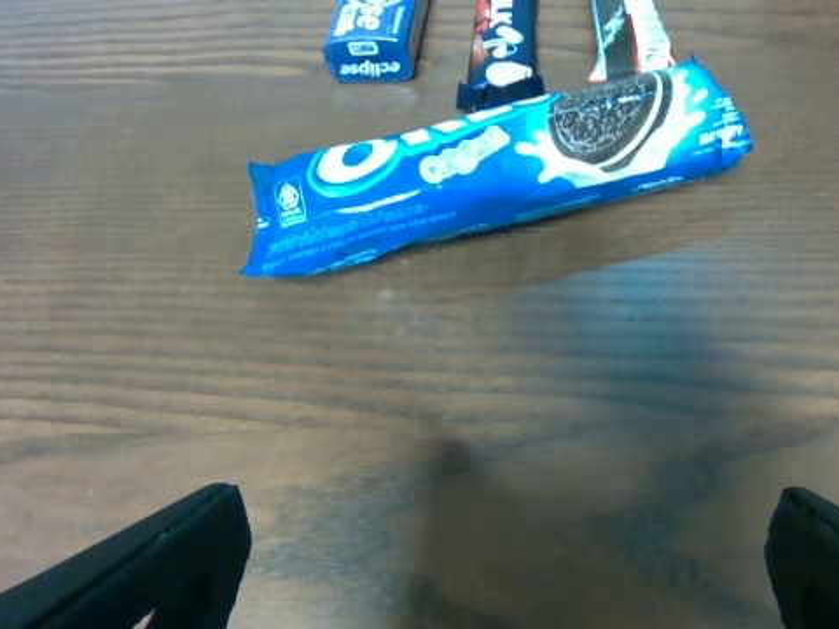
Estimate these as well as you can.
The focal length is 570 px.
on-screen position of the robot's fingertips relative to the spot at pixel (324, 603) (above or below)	above
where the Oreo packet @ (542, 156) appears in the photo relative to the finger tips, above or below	above
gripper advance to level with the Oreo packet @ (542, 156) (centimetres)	13
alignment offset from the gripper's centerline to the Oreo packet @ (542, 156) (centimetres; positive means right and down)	[1, -4]
